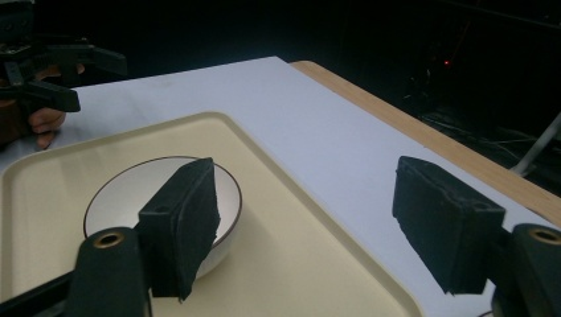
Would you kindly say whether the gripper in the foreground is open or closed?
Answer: It is open.
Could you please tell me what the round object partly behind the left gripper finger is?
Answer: It is a bowl with a thin dark rim.
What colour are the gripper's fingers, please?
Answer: The gripper's fingers are black.
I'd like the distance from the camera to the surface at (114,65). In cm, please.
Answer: 35.1 centimeters
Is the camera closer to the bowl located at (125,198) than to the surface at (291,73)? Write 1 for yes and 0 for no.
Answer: 1
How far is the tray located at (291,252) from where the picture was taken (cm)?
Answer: 27.1 centimeters
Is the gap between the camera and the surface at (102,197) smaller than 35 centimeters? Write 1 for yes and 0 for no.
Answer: 1
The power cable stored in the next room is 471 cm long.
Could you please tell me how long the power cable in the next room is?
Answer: 471 cm
